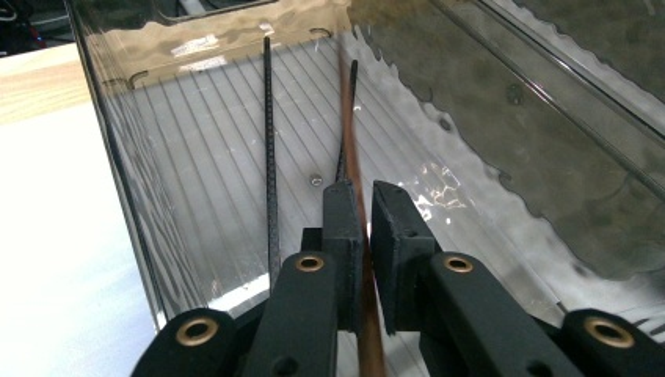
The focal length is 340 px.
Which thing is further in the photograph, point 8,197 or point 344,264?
point 8,197

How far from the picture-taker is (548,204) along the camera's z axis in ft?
0.50

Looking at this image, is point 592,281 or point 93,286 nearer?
point 93,286

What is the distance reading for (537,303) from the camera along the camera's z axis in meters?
0.17

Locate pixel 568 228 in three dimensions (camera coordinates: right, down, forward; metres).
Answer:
(0.104, 0.018, 0.149)

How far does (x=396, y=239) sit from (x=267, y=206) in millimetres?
116

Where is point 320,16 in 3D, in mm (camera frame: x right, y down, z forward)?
(-9, -128, 253)

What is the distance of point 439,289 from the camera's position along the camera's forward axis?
6.4 centimetres

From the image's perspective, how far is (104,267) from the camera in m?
0.16

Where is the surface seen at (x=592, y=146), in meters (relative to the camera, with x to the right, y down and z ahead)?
(0.097, -0.016, 0.126)

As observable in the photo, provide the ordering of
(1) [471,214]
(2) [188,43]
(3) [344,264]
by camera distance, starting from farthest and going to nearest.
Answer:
1. (2) [188,43]
2. (1) [471,214]
3. (3) [344,264]

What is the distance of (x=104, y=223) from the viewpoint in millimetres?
168

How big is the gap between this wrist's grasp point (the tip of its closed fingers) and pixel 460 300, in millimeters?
57

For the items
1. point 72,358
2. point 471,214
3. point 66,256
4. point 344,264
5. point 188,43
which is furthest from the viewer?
point 188,43

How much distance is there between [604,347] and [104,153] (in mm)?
222

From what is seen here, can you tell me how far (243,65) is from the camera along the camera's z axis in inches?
9.29

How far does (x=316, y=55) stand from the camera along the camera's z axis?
24.9 centimetres

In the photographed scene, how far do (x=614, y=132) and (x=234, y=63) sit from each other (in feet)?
0.71

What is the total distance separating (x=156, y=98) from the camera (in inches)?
8.39

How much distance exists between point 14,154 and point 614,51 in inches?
16.15

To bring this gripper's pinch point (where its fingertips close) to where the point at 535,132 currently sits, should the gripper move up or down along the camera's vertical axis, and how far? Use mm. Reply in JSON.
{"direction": "up", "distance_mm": 31}

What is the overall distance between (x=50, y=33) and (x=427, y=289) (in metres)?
1.64

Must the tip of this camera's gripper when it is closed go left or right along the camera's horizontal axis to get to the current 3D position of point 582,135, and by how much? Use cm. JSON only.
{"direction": "right", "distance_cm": 8.5}

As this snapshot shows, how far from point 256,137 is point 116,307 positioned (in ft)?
0.36

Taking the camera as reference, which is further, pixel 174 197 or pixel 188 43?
pixel 188 43

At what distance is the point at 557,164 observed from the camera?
0.14 metres

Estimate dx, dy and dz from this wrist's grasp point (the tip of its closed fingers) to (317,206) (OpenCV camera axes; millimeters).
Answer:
(-18, 2, 70)
